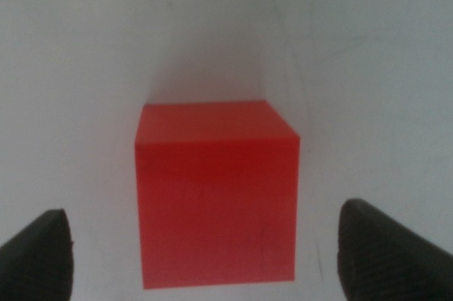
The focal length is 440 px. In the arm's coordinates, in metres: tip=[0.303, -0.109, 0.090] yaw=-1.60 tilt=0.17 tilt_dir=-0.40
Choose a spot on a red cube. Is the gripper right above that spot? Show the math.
Red cube: pixel (214, 195)
Where the gripper would land: (209, 216)
Error right in the picture ≈ 0.002 m
Error up in the picture ≈ 0.006 m
Picture right, in the arm's axes = (cos(yaw), sin(yaw)) = (cos(-1.60), sin(-1.60)) = (-0.029, -1.000)
Picture up, in the arm's axes = (-sin(yaw), cos(yaw)) = (1.000, -0.029)
Move = error right × picture right + error up × picture up = 0.002 × (-0.029, -1.000) + 0.006 × (1.000, -0.029) = (0.006, -0.002) m
Target = tip + move = (0.303, -0.109) + (0.006, -0.002) = (0.309, -0.111) m
Distance to move = √(0.006² + (-0.002)²) = 0.006 m
Lined up (within 0.02 m)? 0.006 < 0.02, so yes
